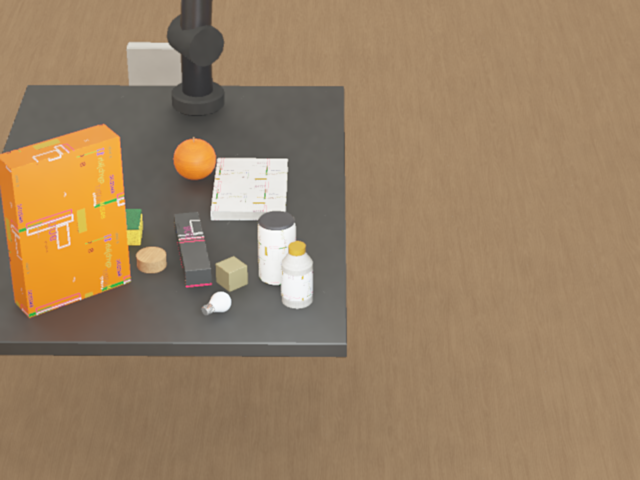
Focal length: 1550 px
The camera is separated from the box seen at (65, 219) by 9 feet.
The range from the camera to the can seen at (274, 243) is 9 feet.
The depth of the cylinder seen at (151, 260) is 9 feet.
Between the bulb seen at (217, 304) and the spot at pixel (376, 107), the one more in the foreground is the bulb seen at (217, 304).
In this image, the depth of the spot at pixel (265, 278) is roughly 9 feet.
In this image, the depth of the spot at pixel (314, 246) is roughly 9 feet.
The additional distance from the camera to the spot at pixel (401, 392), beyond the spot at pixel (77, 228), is 3 feet.
